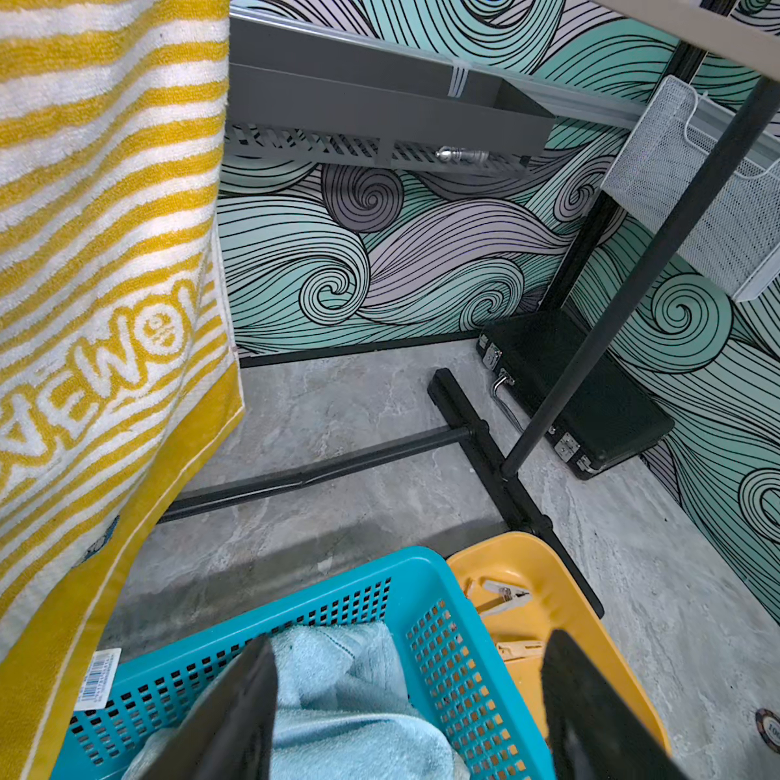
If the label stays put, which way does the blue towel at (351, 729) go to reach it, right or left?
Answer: left
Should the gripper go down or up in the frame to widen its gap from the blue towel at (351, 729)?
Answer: up
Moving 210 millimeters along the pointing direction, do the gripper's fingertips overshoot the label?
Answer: yes
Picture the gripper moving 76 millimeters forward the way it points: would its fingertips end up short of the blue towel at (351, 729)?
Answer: yes
